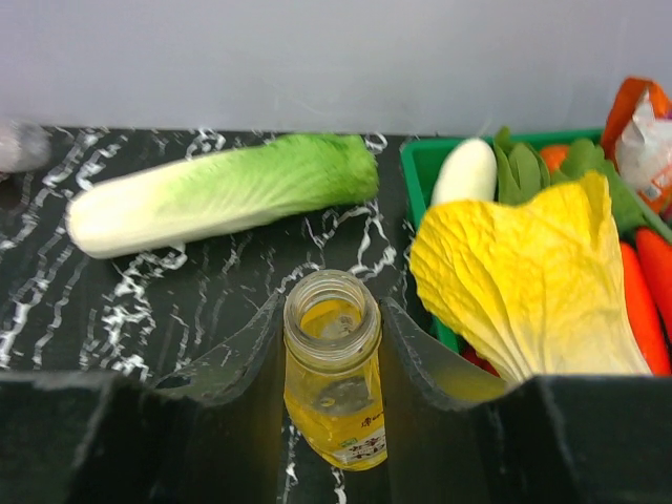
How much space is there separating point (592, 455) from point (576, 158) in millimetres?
390

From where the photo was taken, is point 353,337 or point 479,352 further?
point 479,352

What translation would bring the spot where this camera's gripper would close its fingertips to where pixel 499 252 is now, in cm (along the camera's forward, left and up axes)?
(8.0, -9.1, 2.2)

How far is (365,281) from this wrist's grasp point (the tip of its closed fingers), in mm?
248

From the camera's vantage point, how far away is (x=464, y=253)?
243 millimetres

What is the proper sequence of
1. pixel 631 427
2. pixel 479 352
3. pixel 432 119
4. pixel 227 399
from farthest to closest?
1. pixel 432 119
2. pixel 479 352
3. pixel 227 399
4. pixel 631 427

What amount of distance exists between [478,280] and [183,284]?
28.7 centimetres

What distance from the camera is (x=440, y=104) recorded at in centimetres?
47.6

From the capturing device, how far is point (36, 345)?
37.4 cm

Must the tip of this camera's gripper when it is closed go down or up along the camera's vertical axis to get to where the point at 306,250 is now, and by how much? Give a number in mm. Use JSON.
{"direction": "up", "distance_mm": 26}

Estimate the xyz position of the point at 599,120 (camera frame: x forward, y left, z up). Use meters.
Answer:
(0.470, -0.299, 0.157)

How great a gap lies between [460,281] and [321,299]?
129 mm

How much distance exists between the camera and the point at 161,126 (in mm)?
545

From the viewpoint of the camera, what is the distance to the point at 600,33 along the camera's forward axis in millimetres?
392

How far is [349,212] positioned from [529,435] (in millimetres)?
413

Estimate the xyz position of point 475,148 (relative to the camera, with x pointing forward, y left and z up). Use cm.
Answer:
(38.4, -12.7, 10.1)

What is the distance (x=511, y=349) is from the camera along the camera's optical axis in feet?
0.779

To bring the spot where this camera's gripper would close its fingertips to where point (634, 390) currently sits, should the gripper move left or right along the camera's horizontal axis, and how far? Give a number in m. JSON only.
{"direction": "right", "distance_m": 0.027}

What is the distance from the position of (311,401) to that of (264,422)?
5.8cm

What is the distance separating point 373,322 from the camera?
14.1 cm

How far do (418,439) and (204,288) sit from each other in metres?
0.361

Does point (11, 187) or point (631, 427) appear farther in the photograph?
point (11, 187)

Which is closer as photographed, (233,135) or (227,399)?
(227,399)

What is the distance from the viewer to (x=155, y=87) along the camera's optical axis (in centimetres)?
49.6

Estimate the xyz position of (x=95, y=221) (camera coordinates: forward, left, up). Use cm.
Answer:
(38.2, 23.0, 3.3)

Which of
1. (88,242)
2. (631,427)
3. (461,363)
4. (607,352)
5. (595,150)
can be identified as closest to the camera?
(631,427)

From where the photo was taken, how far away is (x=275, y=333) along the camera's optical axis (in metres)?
0.111
